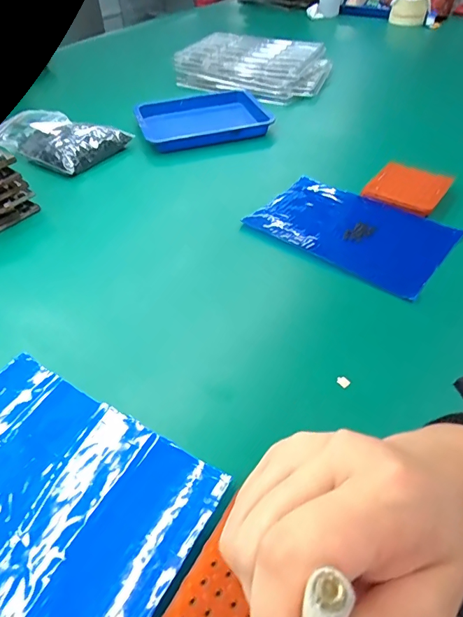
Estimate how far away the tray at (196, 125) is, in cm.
72.0
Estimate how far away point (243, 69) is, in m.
0.852
